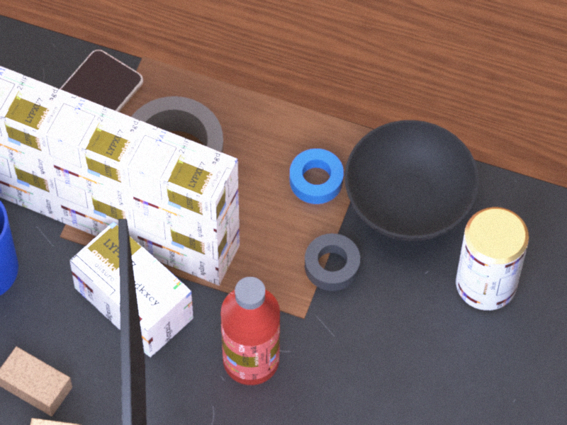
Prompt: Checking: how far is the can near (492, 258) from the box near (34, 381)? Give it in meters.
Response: 0.49 m

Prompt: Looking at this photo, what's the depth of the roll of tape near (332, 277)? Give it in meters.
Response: 2.29 m

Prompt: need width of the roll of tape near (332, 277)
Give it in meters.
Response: 0.06 m

